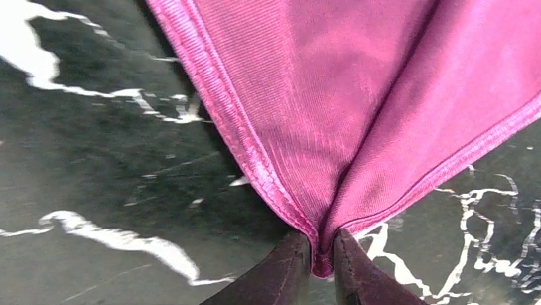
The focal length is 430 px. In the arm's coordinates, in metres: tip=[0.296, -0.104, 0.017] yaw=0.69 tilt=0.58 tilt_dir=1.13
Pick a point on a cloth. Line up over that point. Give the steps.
Cloth: at (375, 53)
Where the gripper would land: (318, 232)
Offset right in the image ≈ 0.020 m
Offset up in the image ≈ 0.060 m
Image right, in the arm's axes = (cos(yaw), sin(yaw)) = (cos(0.69), sin(0.69)) = (0.771, 0.637)
Image up, in the arm's axes = (-sin(yaw), cos(yaw)) = (-0.637, 0.771)
Move = offset right · image right + offset up · image up = 0.020 · (0.771, 0.637) + 0.060 · (-0.637, 0.771) = (-0.023, 0.059) m
Target = tip + move = (0.296, -0.104) + (-0.023, 0.059) = (0.273, -0.045) m
Length of the move = √((-0.023)² + 0.059²) = 0.063 m
Lined up before the move (within 0.02 m)? 0.063 ≥ 0.02, so no
